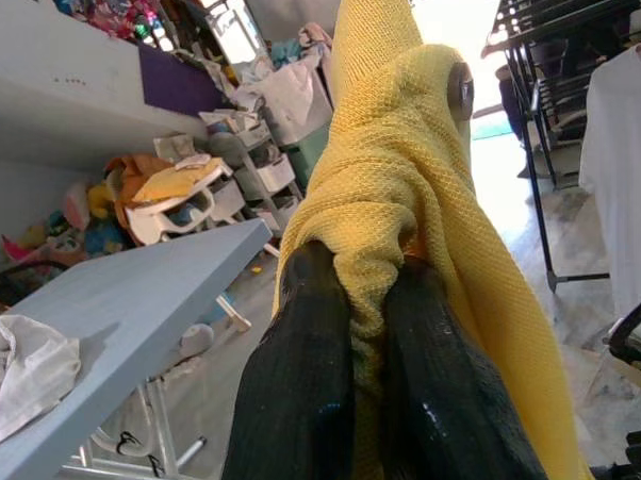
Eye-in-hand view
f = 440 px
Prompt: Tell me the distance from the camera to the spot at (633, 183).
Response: 883 mm

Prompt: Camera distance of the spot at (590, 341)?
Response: 1176 mm

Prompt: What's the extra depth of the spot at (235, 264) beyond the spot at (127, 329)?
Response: 126 mm

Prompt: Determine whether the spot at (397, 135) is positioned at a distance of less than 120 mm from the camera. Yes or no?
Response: Yes

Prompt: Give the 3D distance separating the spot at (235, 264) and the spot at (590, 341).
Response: 1002 mm

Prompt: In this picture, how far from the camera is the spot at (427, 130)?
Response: 92 mm

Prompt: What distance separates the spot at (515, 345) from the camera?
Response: 90 mm

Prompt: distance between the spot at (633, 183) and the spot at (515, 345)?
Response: 1010 mm

